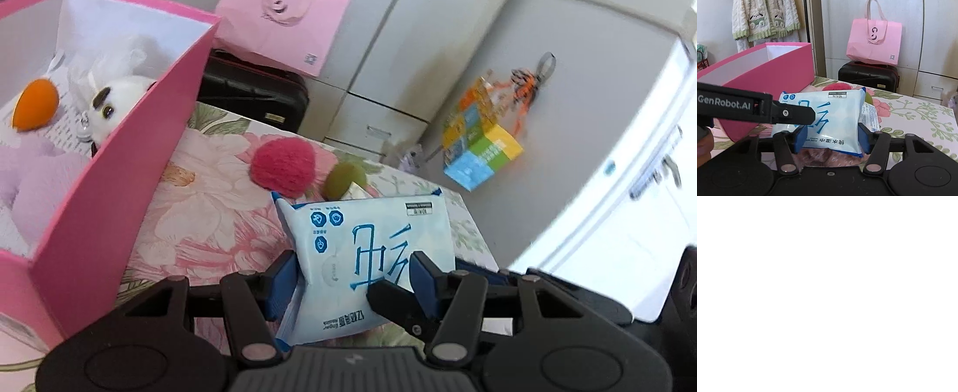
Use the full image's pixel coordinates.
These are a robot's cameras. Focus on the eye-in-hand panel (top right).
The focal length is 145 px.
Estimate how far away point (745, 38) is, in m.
0.87
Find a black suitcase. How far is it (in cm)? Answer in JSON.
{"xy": [869, 76], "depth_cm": 78.4}
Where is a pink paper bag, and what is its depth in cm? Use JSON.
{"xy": [874, 43], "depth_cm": 77.0}
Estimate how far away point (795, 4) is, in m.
1.07
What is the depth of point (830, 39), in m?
1.02
